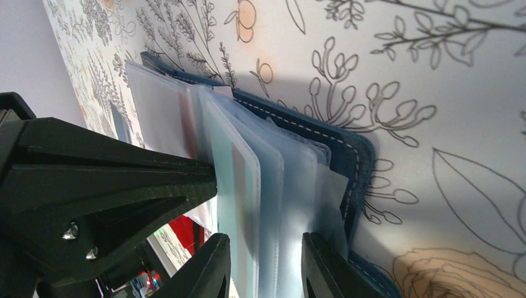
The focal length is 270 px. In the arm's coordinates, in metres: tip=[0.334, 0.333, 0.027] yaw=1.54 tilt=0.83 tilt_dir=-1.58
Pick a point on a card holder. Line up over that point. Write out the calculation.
Card holder: at (351, 148)
Where the gripper would land: (269, 246)
Error right in the image: about 0.018 m
Error up in the image: about 0.041 m
Image right, in the arm's axes = (cos(yaw), sin(yaw)) = (cos(1.54), sin(1.54)) = (0.031, 1.000)
Image up, in the arm's axes = (-sin(yaw), cos(yaw)) = (-1.000, 0.031)
Move = error right * image right + error up * image up = 0.018 * (0.031, 1.000) + 0.041 * (-1.000, 0.031) = (-0.040, 0.019) m
Goal = tip + move = (0.334, 0.333) + (-0.040, 0.019) = (0.294, 0.352) m
Distance to move = sqrt((-0.040)^2 + 0.019^2) = 0.044 m
Lined up already (within 0.02 m)? 0.044 >= 0.02, so no
